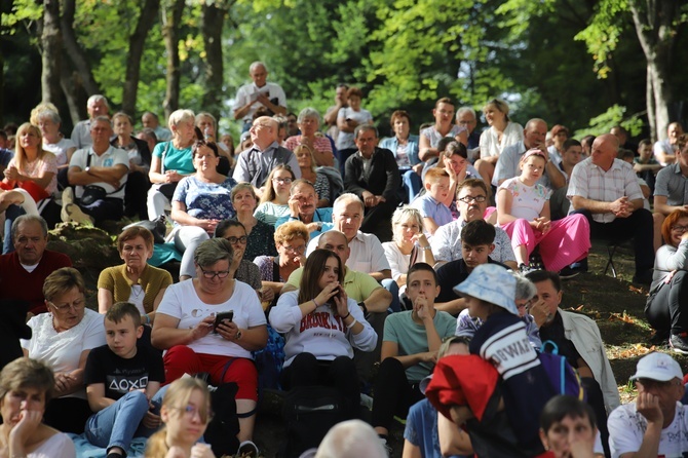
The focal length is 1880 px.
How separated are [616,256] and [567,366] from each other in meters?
13.9

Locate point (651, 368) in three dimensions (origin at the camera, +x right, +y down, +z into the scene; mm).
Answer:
(1747, 790, 10703)

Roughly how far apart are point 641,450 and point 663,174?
9664 mm

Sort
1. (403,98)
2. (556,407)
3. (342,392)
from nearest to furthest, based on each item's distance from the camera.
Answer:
(556,407) → (342,392) → (403,98)

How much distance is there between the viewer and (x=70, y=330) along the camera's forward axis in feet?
41.1

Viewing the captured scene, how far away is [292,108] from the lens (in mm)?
48708

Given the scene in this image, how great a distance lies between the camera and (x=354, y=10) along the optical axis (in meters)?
48.5

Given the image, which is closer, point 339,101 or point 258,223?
point 258,223

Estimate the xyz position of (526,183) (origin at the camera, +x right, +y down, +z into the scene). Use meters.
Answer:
(1.82, -0.46, 18.80)

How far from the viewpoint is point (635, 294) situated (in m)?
20.0

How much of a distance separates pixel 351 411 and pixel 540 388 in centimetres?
375

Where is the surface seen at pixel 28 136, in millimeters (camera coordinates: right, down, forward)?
(-3332, -981, 19890)

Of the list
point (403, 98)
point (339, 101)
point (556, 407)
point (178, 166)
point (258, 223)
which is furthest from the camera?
point (403, 98)

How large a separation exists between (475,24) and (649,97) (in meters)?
13.3

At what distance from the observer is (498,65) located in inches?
2014

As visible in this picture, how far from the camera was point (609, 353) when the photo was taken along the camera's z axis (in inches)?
663

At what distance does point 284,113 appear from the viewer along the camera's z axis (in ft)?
87.5

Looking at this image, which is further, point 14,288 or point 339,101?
point 339,101

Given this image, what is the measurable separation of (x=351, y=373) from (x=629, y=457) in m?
2.21

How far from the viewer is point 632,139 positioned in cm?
4217

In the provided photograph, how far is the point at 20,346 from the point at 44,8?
15875 mm

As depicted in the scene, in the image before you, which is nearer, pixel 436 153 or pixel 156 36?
pixel 436 153

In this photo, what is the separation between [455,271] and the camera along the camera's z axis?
49.3ft
